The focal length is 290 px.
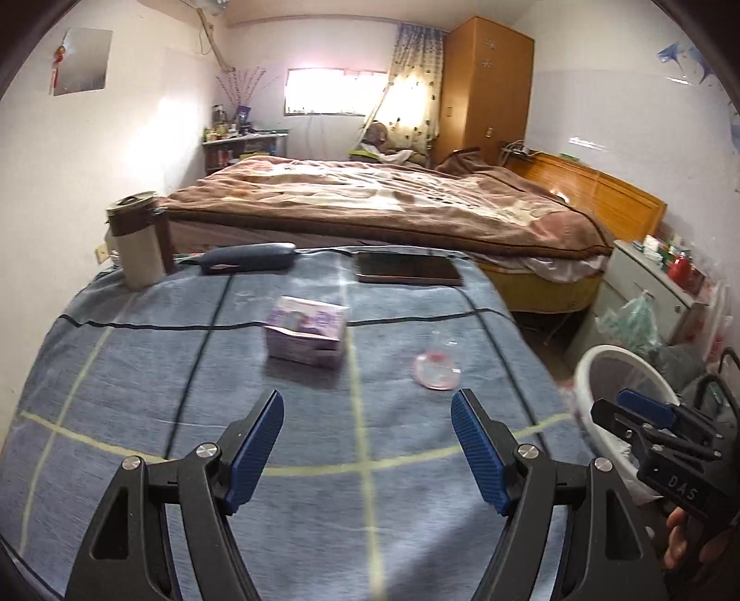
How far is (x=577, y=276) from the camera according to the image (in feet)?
2.630

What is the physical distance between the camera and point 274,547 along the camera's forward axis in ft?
0.416

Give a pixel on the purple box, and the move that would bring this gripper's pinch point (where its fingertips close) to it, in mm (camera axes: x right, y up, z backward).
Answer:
(306, 339), offset (-50, 17, -108)

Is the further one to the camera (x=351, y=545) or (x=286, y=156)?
(x=286, y=156)

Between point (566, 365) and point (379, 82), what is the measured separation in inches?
107.66

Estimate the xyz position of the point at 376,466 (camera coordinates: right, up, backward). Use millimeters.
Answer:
(7, -105, -184)

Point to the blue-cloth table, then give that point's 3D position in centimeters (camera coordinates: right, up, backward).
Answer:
[139, 393], at (-21.3, -7.0, -19.8)

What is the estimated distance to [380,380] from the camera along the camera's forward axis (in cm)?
24.9

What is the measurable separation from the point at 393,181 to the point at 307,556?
1.512 meters

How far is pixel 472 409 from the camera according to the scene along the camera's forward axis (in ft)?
0.320

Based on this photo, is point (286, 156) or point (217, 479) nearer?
point (217, 479)

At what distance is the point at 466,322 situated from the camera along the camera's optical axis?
12.51 inches

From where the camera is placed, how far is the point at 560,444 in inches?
7.53

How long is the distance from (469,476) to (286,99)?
302.0cm

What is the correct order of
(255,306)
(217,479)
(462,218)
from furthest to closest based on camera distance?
(462,218)
(255,306)
(217,479)

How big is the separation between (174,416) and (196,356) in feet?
0.236

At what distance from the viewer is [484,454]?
78 millimetres

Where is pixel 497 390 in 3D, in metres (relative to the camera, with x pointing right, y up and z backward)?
(0.125, -0.068, -0.247)

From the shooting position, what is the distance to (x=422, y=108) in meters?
2.144
